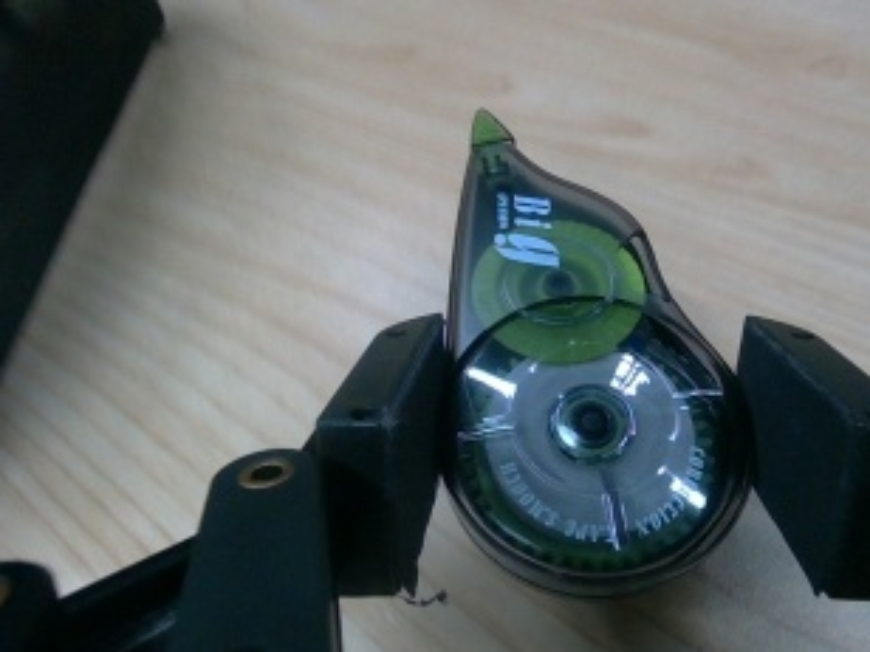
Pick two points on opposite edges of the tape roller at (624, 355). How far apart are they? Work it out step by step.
True span ≈ 3.8 cm
Edges: (454, 350), (719, 359)
Span in the image = sqrt((719 - 454)^2 + (359 - 350)^2) = 265 px
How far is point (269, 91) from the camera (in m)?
0.21
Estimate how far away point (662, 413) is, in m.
0.08
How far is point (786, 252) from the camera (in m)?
0.16
